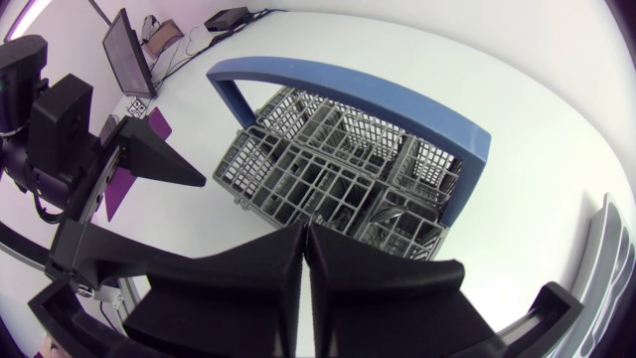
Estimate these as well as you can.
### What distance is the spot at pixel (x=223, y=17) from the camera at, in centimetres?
75.4cm.

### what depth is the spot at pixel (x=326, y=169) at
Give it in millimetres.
191mm.

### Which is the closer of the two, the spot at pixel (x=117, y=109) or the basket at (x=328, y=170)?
The basket at (x=328, y=170).

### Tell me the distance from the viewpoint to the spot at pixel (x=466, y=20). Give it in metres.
0.331m.

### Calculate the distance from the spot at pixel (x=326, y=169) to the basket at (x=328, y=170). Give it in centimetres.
0.2cm.

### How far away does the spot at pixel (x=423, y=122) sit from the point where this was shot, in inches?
3.2in.

